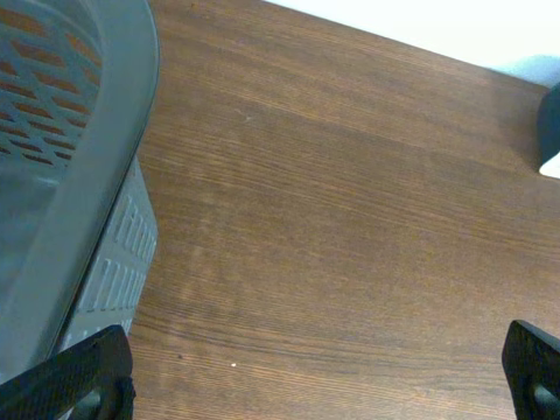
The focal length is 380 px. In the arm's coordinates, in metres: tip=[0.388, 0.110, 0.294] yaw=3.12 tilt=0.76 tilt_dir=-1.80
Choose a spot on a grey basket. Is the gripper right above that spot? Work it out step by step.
Grey basket: at (53, 58)
Spot straight below the gripper: (262, 327)
Error right in the picture ≈ -0.135 m
Error up in the picture ≈ 0.149 m
Picture right, in the arm's axes = (cos(yaw), sin(yaw)) = (cos(3.12), sin(3.12)) = (-1.000, 0.022)
Picture up, in the arm's axes = (-sin(yaw), cos(yaw)) = (-0.022, -1.000)
Move = error right * picture right + error up * picture up = -0.135 * (-1.000, 0.022) + 0.149 * (-0.022, -1.000) = (0.132, -0.152) m
Target = tip + move = (0.388, 0.110) + (0.132, -0.152) = (0.520, -0.042) m
Length of the move = sqrt(0.132^2 + (-0.152)^2) = 0.201 m
Lined up (within 0.02 m)? 0.201 >= 0.02, so no
